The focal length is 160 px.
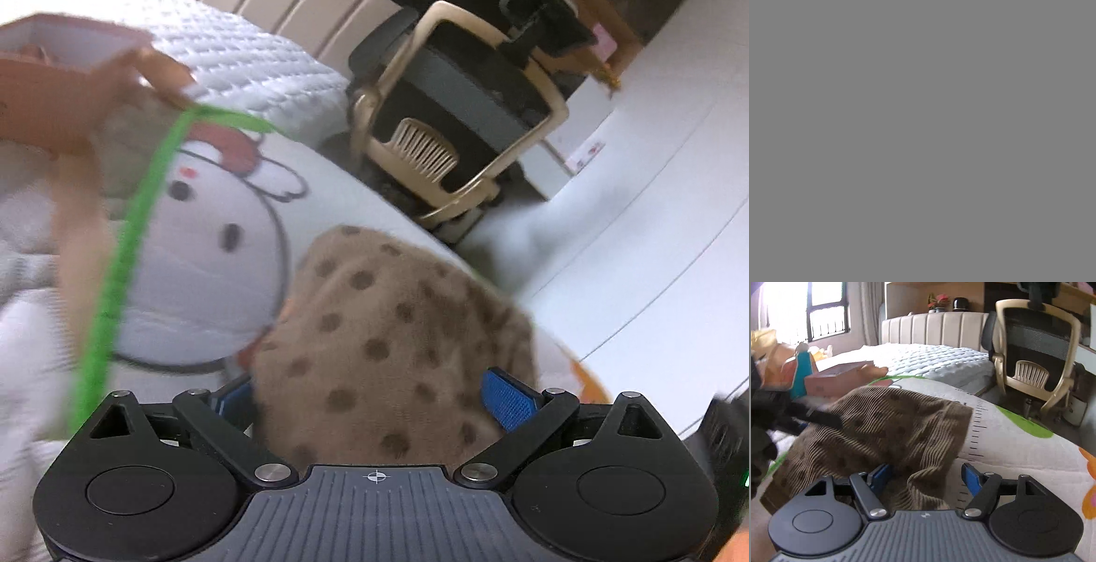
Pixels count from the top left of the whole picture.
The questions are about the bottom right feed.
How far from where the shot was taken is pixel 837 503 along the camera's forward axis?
58mm

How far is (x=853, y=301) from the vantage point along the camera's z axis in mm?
1796

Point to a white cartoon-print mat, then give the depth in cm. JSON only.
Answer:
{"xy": [1020, 450], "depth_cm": 18.8}

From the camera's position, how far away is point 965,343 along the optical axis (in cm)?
117.1

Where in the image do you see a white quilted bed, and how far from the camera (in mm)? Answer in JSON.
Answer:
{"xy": [934, 360], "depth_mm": 725}

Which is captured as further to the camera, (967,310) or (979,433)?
(967,310)

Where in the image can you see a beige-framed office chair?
[1036, 353]

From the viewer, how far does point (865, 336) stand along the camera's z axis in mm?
2222

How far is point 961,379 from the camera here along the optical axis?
62.2cm

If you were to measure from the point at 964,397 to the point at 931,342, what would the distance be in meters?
1.323

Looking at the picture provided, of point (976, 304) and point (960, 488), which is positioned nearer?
point (960, 488)

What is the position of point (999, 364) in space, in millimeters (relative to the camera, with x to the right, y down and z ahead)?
(453, -397, 838)

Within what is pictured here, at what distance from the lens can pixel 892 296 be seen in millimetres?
1521

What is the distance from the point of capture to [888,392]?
16.1cm

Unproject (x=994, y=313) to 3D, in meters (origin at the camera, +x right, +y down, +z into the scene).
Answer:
(0.415, -0.694, 0.701)

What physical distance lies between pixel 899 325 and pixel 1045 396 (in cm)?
161.5

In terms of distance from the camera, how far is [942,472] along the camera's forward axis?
13.4 centimetres

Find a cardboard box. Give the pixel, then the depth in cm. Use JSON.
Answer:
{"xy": [837, 379], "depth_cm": 37.2}

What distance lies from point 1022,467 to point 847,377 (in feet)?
1.481

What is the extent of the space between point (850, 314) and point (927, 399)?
9.236ft

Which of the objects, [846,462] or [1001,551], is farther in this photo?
[846,462]
